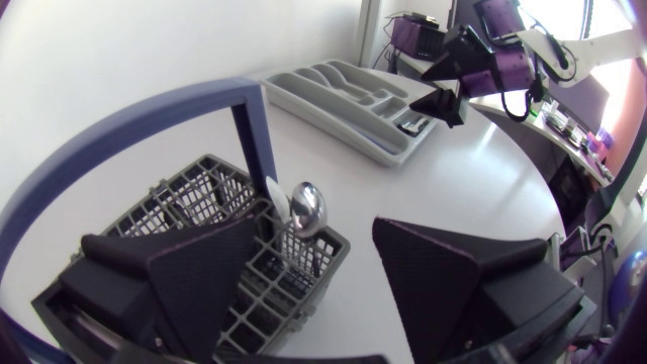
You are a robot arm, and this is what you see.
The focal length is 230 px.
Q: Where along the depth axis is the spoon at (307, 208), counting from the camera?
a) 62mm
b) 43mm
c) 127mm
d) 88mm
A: c
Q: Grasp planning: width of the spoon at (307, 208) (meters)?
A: 0.020m
